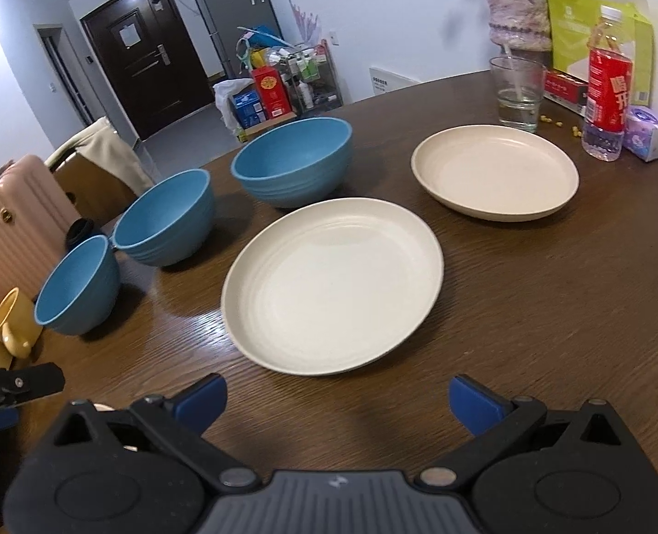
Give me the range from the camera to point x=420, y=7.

0.820 metres

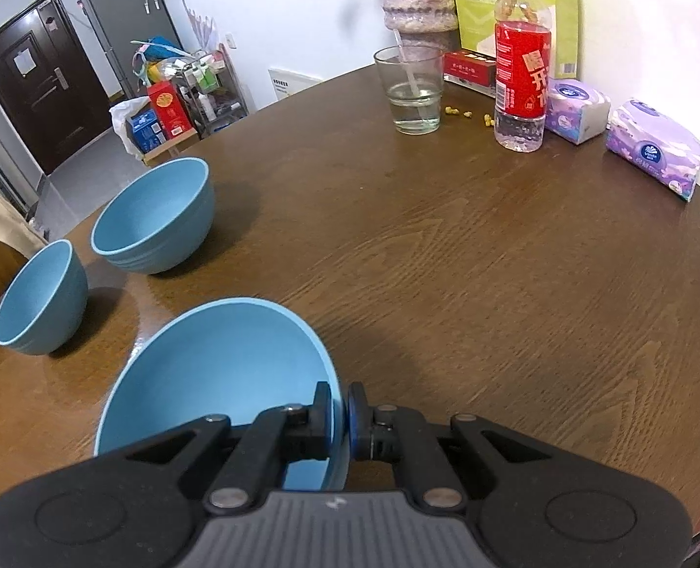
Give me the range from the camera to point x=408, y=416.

0.092 metres

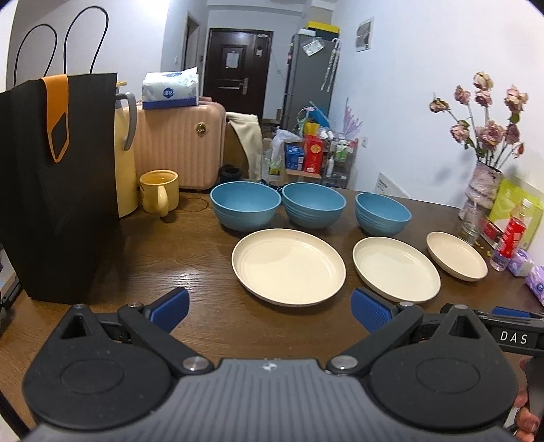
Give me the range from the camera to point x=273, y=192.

0.568 metres

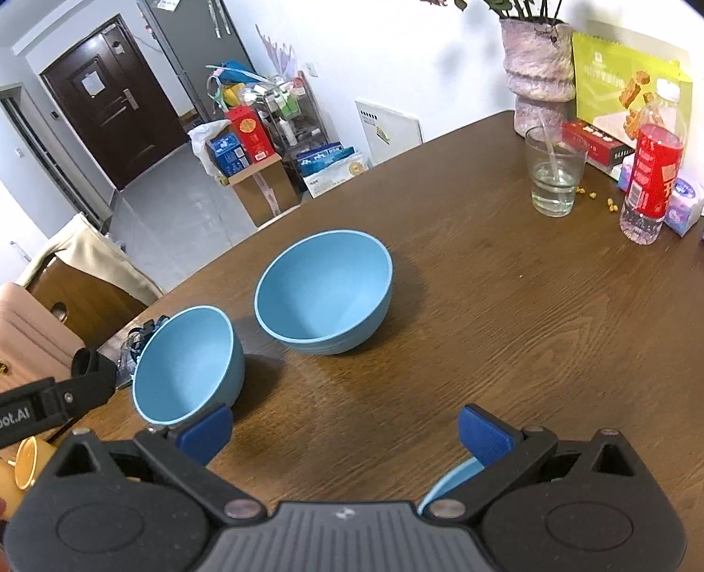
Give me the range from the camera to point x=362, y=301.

0.406 metres

